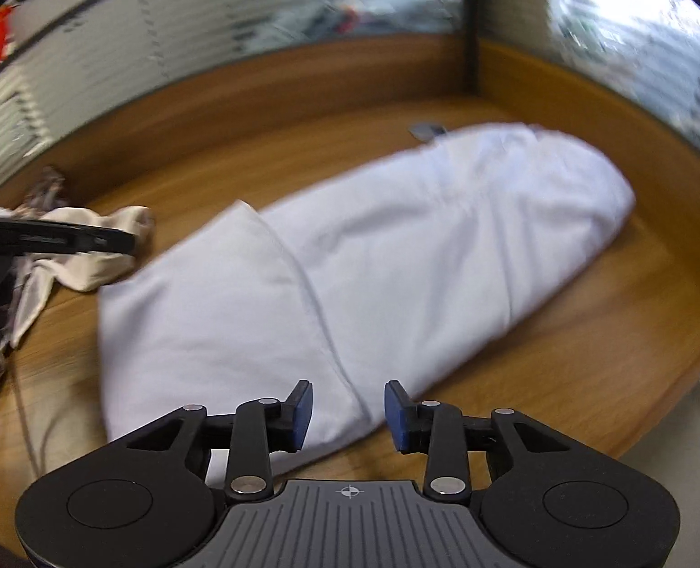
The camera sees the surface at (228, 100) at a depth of 46cm.
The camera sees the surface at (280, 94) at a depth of 48cm.
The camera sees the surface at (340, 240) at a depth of 25cm.
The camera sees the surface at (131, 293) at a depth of 28cm.
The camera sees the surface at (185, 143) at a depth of 48cm.
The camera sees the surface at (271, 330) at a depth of 22cm.
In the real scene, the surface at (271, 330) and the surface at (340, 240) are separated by 8cm, point to point.
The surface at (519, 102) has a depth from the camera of 45cm.
